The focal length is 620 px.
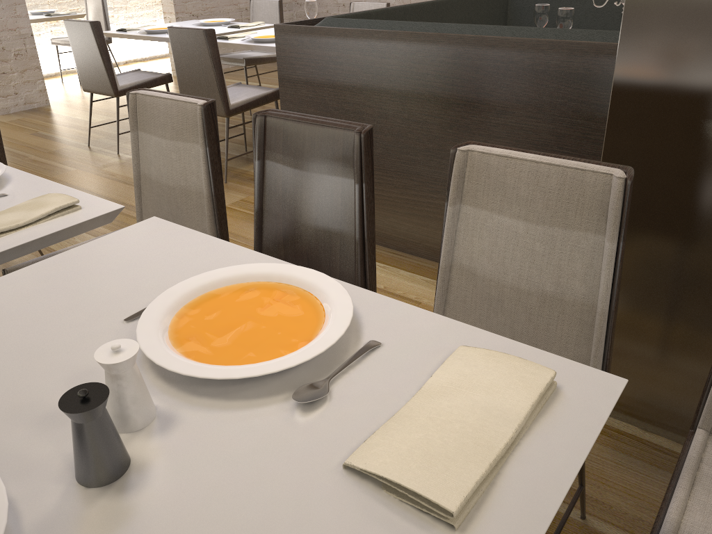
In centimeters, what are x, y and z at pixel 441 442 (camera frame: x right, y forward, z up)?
(10, 69, -23)

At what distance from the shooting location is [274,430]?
74 cm

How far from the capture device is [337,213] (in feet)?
5.06

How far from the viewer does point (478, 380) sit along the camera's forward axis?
789 millimetres

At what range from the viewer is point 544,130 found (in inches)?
88.7

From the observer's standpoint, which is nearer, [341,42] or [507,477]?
[507,477]

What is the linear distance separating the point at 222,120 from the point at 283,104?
2408 mm

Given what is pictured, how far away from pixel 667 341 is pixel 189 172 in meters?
1.43

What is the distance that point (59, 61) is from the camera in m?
6.98

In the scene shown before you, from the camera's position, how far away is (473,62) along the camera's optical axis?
7.62 ft

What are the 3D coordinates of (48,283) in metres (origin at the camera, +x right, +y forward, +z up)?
(-0.55, 1.10, -0.08)

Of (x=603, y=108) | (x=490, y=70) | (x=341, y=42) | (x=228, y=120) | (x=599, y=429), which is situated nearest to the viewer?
(x=599, y=429)

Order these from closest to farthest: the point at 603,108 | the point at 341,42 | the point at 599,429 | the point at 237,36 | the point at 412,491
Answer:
the point at 412,491 < the point at 599,429 < the point at 603,108 < the point at 341,42 < the point at 237,36

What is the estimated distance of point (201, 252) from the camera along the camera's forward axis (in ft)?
3.92

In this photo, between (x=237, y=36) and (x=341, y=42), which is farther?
(x=237, y=36)

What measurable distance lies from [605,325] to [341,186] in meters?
0.68

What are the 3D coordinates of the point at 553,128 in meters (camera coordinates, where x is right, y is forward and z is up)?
(0.71, 2.23, 0.41)

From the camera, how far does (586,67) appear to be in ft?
6.84

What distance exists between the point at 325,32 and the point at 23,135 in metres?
3.45

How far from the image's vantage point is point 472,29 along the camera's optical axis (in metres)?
2.43

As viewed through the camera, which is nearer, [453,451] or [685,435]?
[453,451]

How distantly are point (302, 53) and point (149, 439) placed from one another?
2.34 m

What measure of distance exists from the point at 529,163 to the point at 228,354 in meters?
0.70
